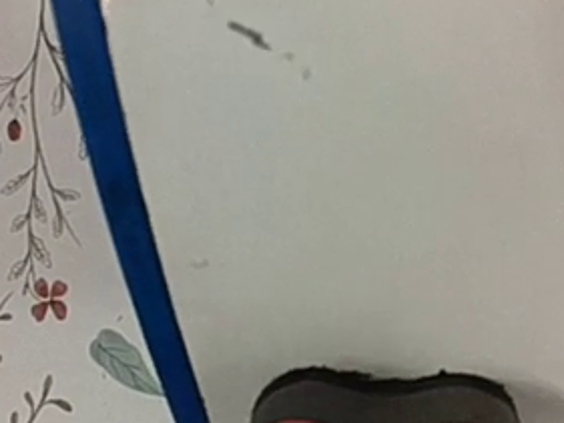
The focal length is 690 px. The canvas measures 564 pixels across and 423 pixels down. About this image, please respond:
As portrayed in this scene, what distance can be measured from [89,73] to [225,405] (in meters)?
0.052

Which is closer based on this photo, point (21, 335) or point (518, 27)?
point (518, 27)

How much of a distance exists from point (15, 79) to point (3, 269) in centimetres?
6.9

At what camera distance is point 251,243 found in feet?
0.269

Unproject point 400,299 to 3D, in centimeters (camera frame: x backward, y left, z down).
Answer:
(-8.3, -1.4, 1.1)

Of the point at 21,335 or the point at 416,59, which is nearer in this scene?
the point at 416,59

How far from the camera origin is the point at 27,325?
210mm

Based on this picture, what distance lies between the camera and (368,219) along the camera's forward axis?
0.078 meters

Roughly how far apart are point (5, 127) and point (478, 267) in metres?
0.198

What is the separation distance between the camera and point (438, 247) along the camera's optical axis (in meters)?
0.078

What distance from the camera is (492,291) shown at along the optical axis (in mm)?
80

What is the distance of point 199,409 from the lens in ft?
0.324

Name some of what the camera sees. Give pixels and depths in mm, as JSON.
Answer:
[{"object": "board", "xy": [392, 195], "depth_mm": 76}]

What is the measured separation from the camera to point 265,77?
2.79 inches

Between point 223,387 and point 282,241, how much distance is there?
0.027 meters

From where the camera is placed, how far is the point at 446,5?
2.52 inches

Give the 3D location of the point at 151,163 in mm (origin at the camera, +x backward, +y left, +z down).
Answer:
(-78, 15, -6)

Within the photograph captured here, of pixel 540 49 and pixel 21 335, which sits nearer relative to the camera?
pixel 540 49
